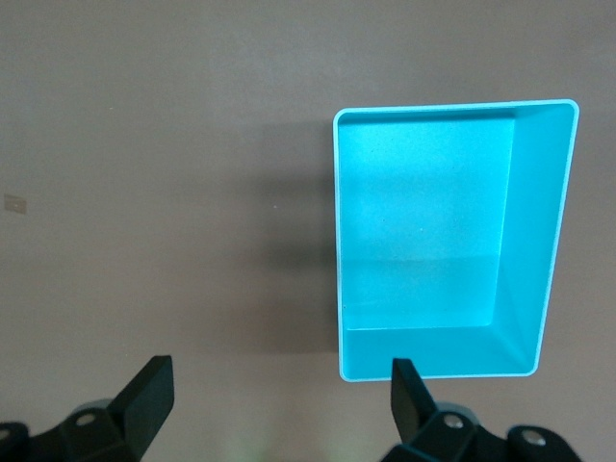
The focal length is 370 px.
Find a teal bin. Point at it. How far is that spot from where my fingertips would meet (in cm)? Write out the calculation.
Where the fingertips would meet: at (285, 368), depth ≈ 16.4 cm
Teal bin: at (449, 192), depth ≈ 48.5 cm
Forward = object depth - fingertip depth = 48.5 - 16.4 = 32.1 cm
Right of the fingertips ≈ 19.3 cm
Down from the fingertips ≈ -11.3 cm
Distance = sqrt(forward^2 + right^2 + down^2) = sqrt(32.1^2 + 19.3^2 + (-11.3)^2) = 39.1 cm
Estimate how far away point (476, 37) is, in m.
0.431
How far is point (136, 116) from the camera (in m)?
0.463
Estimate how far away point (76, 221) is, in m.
0.504
